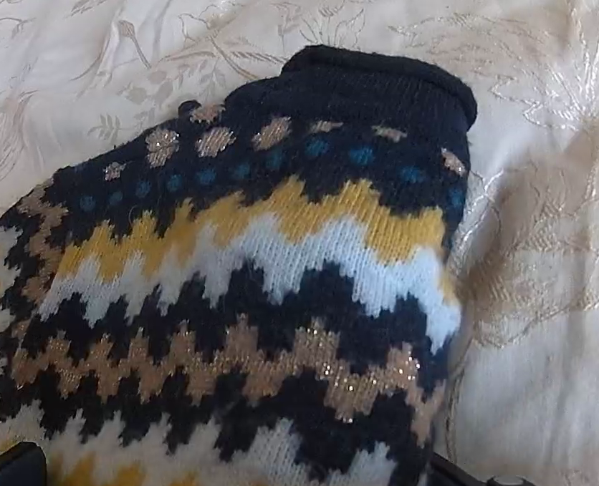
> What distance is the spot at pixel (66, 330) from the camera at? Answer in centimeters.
13.4
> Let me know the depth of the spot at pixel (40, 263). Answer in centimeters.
15.8
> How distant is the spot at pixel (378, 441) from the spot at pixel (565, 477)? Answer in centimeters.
4.6
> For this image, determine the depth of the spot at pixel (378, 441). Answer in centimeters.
9.1
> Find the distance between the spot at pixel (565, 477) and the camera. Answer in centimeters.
9.7
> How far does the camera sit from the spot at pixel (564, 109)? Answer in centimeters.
13.8
